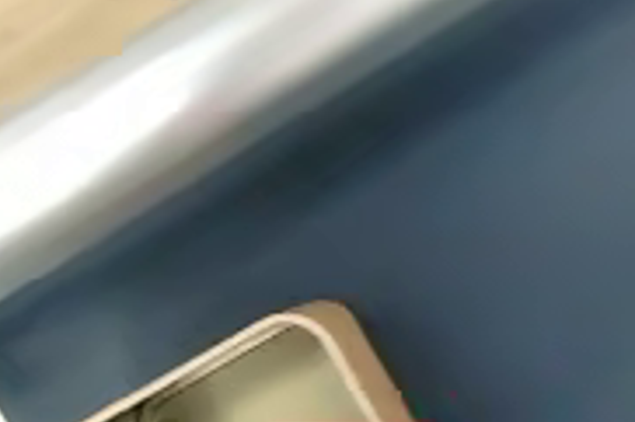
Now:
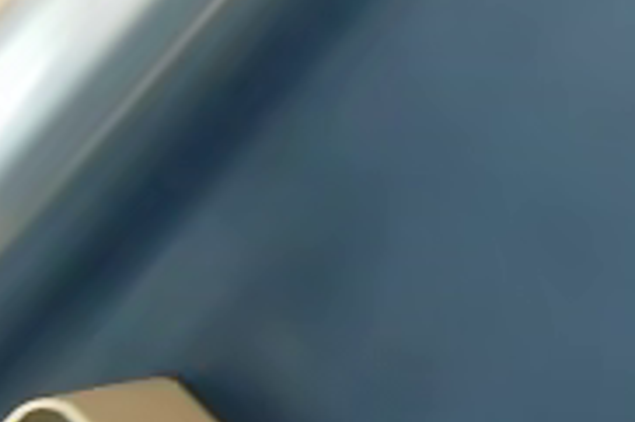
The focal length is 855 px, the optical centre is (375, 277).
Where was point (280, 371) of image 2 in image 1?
[441, 329]
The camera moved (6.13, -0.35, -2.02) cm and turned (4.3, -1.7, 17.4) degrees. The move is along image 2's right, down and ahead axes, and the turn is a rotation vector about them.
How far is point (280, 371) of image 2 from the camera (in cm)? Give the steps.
In image 1: (441, 329)
Lens distortion: small
Without the rotation = (441, 329) rotated by (-4.3, 1.7, -17.4) degrees = (489, 367)
Disparity in x = 489 - 280 = 209 px
Pixels from centre = 489 - 375 = 114 px
Depth = (focal length * move right - pixels from centre * move ahead) / disparity = (855 * 6.13 - 114 * (-2.02)) / 209 = (5241.15 - (-230.28)) / 209 = 5471.43 / 209 = 26.2 cm
